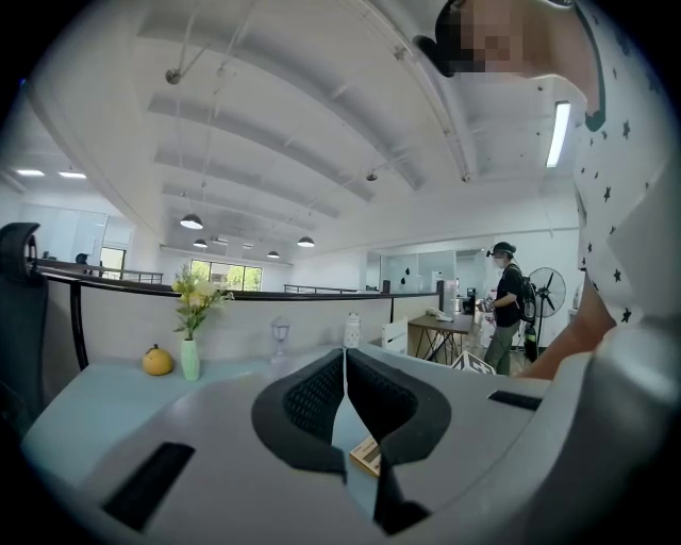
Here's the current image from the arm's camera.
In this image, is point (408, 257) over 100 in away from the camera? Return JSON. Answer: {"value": true}
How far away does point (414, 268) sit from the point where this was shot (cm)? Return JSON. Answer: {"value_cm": 493.5}
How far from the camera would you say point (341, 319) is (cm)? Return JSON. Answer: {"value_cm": 90.7}
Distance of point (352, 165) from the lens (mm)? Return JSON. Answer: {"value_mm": 3125}
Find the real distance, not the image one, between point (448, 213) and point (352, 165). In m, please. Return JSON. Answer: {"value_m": 2.376}
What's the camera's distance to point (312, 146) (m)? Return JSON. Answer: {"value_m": 2.607}
